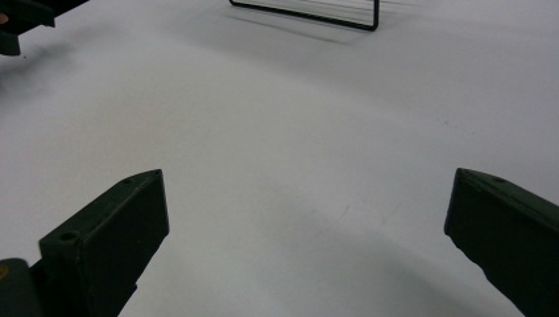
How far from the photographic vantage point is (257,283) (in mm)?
134

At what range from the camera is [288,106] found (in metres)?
0.209

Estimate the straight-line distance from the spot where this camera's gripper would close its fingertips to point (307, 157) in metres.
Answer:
0.063

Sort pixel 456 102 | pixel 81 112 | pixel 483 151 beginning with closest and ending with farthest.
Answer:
pixel 483 151, pixel 456 102, pixel 81 112

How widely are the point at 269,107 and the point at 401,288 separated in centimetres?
14.4

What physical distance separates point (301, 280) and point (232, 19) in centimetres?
30.1

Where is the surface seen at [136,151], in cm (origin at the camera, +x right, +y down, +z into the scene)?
(-10.9, -0.5, 21.8)

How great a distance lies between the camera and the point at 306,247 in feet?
0.457

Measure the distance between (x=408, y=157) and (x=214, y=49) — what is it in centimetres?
22.1

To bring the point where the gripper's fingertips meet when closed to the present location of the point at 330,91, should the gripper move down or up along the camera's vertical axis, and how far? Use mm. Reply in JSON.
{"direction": "up", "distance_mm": 55}

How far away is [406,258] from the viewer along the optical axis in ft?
0.413

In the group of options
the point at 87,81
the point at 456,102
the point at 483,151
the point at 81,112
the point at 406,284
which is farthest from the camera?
the point at 87,81

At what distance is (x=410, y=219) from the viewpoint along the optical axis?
13.6 centimetres

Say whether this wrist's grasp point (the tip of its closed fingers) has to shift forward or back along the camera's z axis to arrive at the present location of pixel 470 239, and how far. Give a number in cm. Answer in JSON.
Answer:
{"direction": "back", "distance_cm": 3.0}

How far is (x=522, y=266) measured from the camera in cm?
6.6

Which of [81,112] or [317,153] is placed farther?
[81,112]

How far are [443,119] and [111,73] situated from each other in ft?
1.068

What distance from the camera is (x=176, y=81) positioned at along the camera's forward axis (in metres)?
0.269

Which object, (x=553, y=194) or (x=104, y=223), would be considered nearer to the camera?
(x=104, y=223)

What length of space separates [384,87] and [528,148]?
88 mm

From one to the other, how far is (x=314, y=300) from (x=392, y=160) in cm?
8.5

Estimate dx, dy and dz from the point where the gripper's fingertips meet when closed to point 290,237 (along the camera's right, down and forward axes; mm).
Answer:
(-3, 33, 32)

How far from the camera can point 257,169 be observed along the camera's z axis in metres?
0.178

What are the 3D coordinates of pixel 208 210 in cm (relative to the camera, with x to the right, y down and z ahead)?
(-4.1, 3.0, 16.7)

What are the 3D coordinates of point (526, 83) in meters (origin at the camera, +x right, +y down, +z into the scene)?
(0.150, -0.045, 0.172)

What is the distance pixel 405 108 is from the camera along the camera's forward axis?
18.2cm

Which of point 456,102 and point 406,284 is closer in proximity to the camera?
point 406,284
